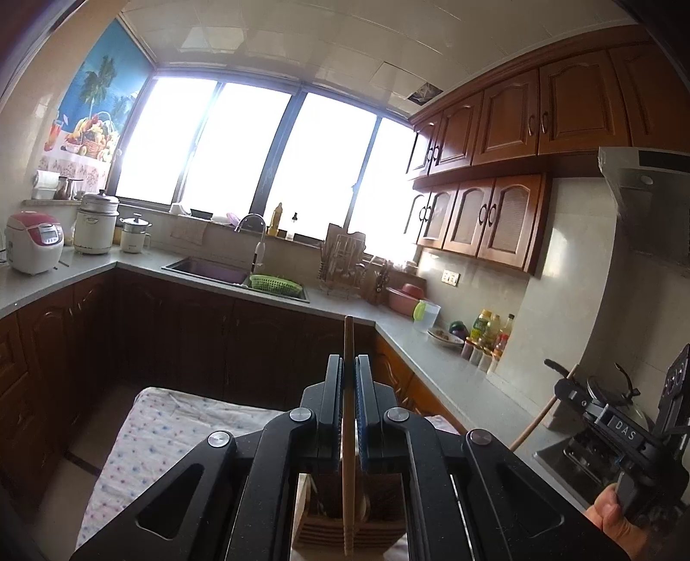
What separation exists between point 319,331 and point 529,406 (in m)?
1.000

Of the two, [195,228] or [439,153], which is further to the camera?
[195,228]

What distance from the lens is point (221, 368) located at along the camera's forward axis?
1.226 m

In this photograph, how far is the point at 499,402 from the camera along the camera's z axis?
0.751m

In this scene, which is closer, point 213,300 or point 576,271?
point 576,271

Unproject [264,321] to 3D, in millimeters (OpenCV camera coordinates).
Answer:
(-407, 126, 1224)

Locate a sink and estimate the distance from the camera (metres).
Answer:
(211,270), 1.425 metres

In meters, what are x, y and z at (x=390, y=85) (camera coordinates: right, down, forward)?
(0.278, -1.413, 1.364)

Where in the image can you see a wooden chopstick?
(348,436)

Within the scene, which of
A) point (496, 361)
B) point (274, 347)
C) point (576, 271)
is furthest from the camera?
point (274, 347)

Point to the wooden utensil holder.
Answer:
[381,534]

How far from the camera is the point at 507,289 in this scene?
3.982 feet

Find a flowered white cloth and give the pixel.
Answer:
(142, 449)

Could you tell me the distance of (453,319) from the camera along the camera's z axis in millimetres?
1573

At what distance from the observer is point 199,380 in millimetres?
1209

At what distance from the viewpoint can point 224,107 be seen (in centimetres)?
147.9

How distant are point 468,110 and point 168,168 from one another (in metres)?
2.063

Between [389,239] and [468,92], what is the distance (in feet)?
4.126

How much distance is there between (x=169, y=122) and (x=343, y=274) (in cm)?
184.0

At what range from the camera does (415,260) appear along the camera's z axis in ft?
6.988

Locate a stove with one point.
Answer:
(574,458)

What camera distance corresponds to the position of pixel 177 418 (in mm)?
399
